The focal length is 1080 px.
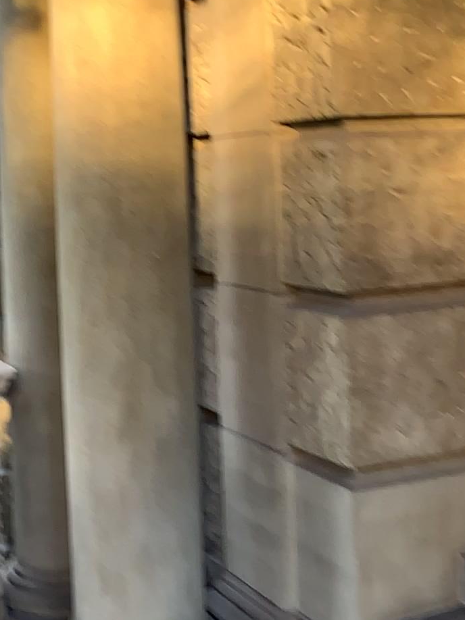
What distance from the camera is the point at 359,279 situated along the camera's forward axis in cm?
312

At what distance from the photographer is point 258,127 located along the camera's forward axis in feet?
11.0

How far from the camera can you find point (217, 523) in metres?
3.76

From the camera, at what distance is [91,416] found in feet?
10.5

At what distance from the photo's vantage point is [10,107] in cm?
376

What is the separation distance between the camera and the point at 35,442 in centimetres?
386

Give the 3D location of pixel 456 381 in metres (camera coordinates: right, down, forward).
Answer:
(0.68, 0.21, 3.33)

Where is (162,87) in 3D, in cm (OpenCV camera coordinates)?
(-21, -67, 321)

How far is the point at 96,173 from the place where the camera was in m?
3.12

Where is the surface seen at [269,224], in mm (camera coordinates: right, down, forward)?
(114, -270, 3364)

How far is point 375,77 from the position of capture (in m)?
3.08

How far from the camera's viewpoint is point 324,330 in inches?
123
